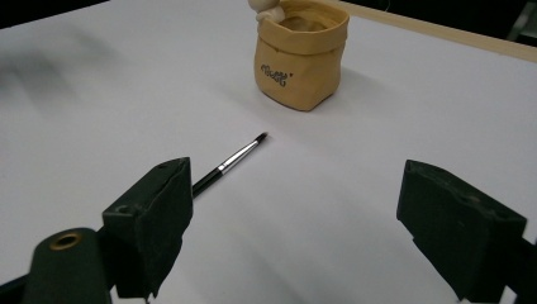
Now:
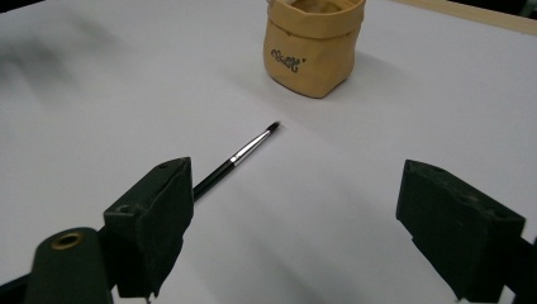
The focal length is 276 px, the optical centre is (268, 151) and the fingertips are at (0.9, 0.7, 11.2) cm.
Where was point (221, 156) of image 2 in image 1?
[210, 164]
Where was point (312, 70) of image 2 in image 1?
[299, 84]
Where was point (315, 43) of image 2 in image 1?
[302, 59]
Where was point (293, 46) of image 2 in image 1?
[281, 61]
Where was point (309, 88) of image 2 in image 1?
[297, 101]
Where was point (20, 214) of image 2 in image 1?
[17, 217]
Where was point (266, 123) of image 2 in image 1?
[255, 134]
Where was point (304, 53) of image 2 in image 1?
[291, 68]
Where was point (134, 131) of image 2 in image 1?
[127, 139]
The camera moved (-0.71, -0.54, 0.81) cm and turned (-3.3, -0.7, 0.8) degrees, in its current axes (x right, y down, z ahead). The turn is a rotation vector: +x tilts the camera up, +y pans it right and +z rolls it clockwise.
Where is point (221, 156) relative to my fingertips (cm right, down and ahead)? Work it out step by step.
In image 1: (210, 164)
Lens distortion: small
Corrected for the turn = (210, 164) rotated by (3.3, 0.7, -0.8) degrees = (214, 149)
Parallax in x = 214 - 221 = -7 px, too small to triangulate
Estimated depth ≈ 21.5 cm
Right of the camera = (x - centre x) * depth / focal length = (221 - 268) * 21.5 / 276 = -3.7 cm
Down from the camera = (y - centre y) * depth / focal length = (156 - 151) * 21.5 / 276 = 0.4 cm
Offset = (right, down, depth) - fingertips = (-3.7, 0.4, 21.5) - (0.9, 0.7, 11.2) = (-4.6, -0.3, 10.3) cm
Between the fingers? no
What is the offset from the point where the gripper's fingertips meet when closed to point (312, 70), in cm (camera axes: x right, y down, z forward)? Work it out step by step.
In image 1: (299, 84)
Lens distortion: small
Corrected for the turn = (299, 84) rotated by (3.3, 0.7, -0.8) degrees = (302, 66)
Parallax in x = 302 - 312 = -10 px
Pixels from centre = 302 - 268 = 34 px
Depth = (focal length * move right - pixels from centre * move ahead) / parallax = (276 * (-0.71) - 34 * 0.81) / (-10) = (-195.96 - 27.54) / (-10) = -223.5 / (-10) = 22.4 cm
Right of the camera = (x - centre x) * depth / focal length = (312 - 268) * 22.4 / 276 = 3.6 cm
Down from the camera = (y - centre y) * depth / focal length = (70 - 151) * 22.4 / 276 = -6.6 cm
Offset = (right, down, depth) - fingertips = (3.6, -6.6, 22.4) - (0.9, 0.7, 11.2) = (2.7, -7.3, 11.2) cm
Between the fingers? no
